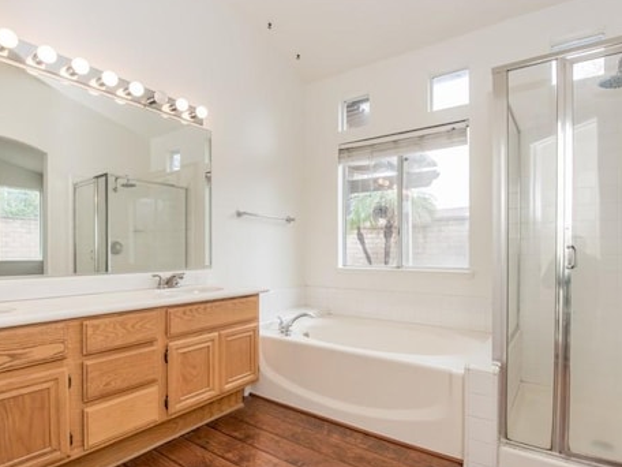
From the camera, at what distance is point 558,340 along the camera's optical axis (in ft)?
5.64

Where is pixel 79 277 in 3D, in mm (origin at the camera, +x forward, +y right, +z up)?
(1968, -1283, -254)

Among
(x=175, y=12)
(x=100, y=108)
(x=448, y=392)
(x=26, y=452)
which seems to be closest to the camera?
(x=26, y=452)

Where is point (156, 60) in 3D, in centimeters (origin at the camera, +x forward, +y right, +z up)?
(241, -103, 114)

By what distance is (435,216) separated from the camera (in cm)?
291

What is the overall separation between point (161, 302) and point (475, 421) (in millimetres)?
1676

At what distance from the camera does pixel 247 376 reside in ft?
7.42

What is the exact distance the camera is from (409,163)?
3.07m

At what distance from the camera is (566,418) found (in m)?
1.60

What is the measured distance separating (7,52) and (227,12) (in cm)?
161

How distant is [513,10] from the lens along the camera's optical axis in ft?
8.23

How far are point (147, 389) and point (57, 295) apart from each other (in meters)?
0.71

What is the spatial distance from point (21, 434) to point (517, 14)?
3.70 m

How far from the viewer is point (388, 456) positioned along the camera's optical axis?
5.74ft

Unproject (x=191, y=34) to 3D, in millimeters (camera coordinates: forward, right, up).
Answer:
(2620, -856, 1424)

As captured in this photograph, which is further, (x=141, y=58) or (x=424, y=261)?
(x=424, y=261)

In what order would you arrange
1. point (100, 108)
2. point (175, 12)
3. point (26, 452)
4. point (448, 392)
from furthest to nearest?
1. point (175, 12)
2. point (100, 108)
3. point (448, 392)
4. point (26, 452)

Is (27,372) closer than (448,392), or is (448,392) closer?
(27,372)

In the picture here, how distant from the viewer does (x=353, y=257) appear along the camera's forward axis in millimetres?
3349

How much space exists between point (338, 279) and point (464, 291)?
115 cm

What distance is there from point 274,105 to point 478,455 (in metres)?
3.01

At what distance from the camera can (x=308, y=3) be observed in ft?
8.99

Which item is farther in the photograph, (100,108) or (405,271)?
(405,271)
